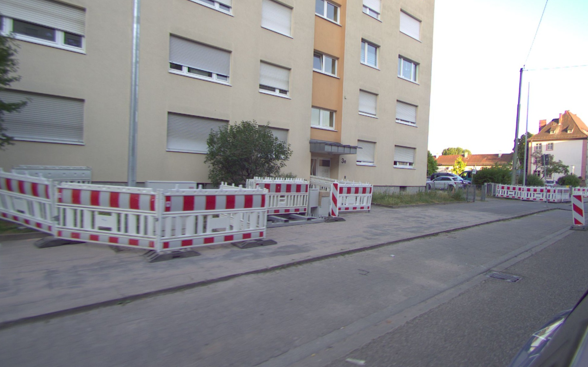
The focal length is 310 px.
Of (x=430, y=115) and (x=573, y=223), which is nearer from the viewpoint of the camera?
(x=573, y=223)

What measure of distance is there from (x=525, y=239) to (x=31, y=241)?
36.8 ft

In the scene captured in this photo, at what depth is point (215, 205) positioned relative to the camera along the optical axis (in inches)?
219

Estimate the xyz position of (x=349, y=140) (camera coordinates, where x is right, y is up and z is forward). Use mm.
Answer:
(3010, 2264, 17072)

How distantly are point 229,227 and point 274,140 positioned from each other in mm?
4692

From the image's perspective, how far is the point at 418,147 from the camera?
69.3ft

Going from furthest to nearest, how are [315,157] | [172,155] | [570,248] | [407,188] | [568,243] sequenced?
[407,188]
[315,157]
[172,155]
[568,243]
[570,248]

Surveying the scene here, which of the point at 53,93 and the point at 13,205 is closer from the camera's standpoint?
the point at 13,205

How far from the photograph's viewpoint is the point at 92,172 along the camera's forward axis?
32.9 feet

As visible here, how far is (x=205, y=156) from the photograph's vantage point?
12169 mm

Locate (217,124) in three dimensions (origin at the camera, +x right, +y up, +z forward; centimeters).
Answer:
(-311, 229, 1263)

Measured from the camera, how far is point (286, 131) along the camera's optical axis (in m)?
14.7

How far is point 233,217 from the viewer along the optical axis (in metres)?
7.63

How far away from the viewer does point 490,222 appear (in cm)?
1105

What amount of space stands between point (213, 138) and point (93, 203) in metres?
6.37

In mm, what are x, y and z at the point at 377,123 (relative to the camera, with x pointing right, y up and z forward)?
(4902, 3398, 18444)

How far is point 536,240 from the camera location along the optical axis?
8232mm

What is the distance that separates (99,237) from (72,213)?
2.37 ft

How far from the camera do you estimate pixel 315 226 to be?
866 centimetres

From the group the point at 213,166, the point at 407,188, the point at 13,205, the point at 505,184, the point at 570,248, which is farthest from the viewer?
the point at 505,184

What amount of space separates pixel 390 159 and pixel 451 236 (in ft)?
37.9

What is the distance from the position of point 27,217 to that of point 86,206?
1608 mm

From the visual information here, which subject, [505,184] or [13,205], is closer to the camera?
[13,205]
